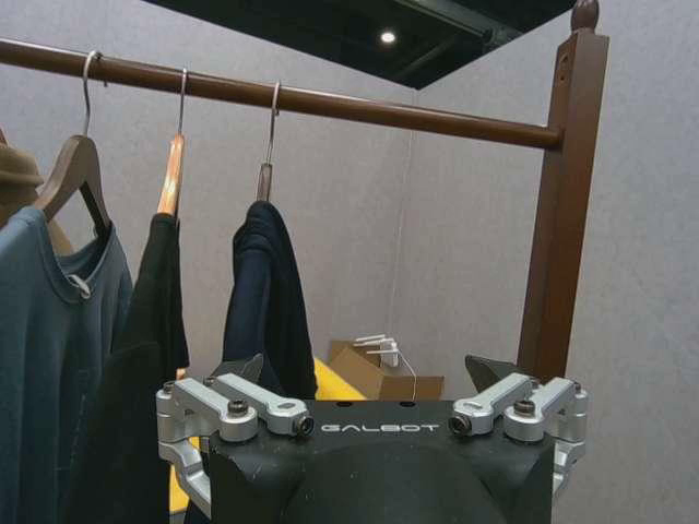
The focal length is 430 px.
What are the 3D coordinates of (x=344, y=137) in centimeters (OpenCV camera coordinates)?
(0.0, -46.6, 156.3)

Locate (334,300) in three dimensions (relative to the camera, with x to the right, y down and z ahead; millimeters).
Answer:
(-36, 132, 1551)

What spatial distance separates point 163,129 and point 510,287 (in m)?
1.120

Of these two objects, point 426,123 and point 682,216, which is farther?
point 682,216

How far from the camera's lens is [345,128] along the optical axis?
5.124 ft

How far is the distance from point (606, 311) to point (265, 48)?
4.140 feet

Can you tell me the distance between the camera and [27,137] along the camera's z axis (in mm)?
1213

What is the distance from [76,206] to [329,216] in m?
0.872

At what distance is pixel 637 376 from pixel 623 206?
313 millimetres

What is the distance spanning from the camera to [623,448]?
0.794 metres

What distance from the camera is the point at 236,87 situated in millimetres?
409

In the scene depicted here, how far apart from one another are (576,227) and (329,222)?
1188mm

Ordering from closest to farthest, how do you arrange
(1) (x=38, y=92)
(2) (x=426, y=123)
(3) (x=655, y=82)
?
(2) (x=426, y=123), (3) (x=655, y=82), (1) (x=38, y=92)

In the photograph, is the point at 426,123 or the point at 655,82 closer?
the point at 426,123

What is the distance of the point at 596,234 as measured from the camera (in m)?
0.828

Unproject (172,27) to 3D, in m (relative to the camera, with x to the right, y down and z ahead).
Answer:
(-0.537, -0.736, 1.318)

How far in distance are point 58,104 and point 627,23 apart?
143.6 centimetres

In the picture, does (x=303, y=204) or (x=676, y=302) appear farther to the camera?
(x=303, y=204)

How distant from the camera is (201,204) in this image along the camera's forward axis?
1436 mm

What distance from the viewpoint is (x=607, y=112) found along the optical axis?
773 mm

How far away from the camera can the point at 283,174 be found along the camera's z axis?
1504 mm

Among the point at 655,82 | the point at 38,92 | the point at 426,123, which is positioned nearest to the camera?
the point at 426,123

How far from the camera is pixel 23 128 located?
121.3 cm
